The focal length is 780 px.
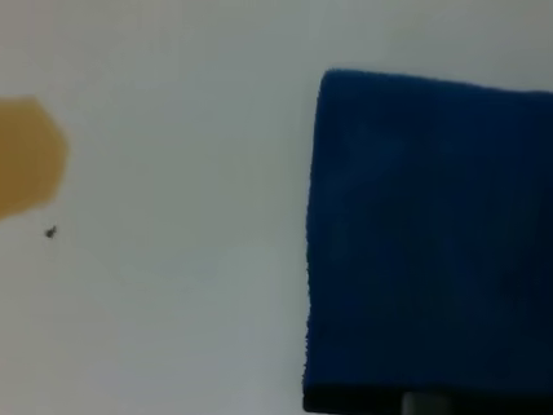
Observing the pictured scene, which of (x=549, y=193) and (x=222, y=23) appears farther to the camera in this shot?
(x=222, y=23)

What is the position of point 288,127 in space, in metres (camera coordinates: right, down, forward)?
(0.005, -0.032, 0.310)

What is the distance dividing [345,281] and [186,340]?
0.208 ft

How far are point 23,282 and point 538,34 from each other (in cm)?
22.1

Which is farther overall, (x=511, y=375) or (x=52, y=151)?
(x=52, y=151)

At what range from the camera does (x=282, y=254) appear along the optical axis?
297 millimetres

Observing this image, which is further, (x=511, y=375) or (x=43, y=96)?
(x=43, y=96)

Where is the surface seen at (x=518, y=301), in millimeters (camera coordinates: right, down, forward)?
(85, 33, 275)

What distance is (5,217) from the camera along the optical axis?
31.1 cm

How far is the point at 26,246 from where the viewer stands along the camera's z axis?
0.308m

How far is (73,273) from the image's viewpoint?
0.994 feet

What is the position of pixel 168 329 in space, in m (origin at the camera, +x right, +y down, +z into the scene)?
(-0.040, 0.046, 0.294)

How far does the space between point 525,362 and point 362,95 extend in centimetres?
11.4

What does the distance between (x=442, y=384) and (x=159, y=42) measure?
0.175 metres

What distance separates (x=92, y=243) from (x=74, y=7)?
0.101m

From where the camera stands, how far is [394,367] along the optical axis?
0.904 feet

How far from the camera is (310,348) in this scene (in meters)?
0.280

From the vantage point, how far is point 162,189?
308mm

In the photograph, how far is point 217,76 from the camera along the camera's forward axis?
0.318 metres

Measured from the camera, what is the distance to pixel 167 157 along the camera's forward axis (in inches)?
12.27

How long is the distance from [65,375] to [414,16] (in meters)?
0.194
